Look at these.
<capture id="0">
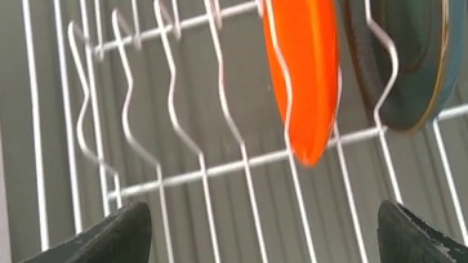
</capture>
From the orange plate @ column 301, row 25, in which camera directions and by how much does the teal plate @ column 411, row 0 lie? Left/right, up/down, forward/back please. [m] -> 0.061 metres right, 0.020 metres up, 0.029 metres forward
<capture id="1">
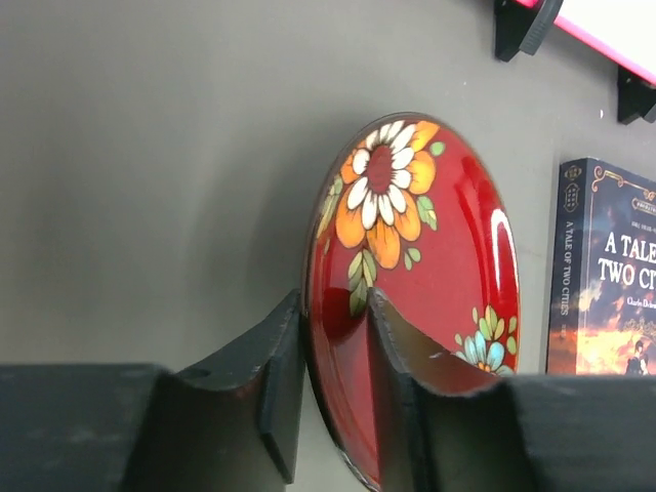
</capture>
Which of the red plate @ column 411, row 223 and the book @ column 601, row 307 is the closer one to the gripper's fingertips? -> the red plate
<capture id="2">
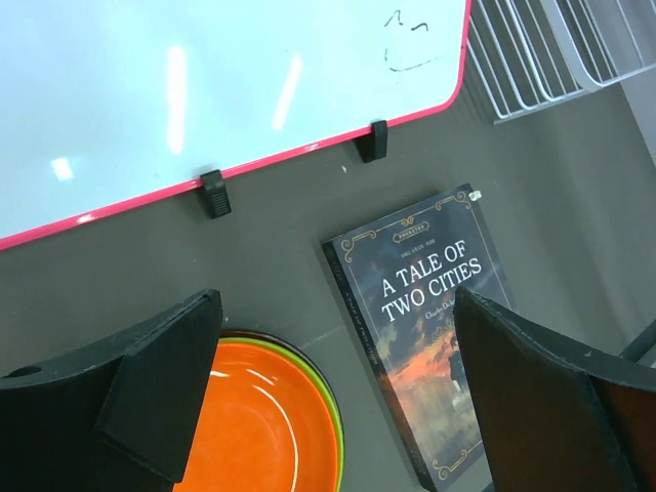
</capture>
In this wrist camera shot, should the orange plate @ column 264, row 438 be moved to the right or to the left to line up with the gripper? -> right
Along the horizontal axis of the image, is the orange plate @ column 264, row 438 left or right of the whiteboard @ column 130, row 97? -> right
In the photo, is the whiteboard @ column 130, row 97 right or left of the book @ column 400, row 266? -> left
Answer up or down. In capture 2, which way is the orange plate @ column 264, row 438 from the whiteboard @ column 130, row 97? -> down
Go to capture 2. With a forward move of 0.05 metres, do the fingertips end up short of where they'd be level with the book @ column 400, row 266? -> yes
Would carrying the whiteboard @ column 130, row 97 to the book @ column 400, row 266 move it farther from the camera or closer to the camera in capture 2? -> farther
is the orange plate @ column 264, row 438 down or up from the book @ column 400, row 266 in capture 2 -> down
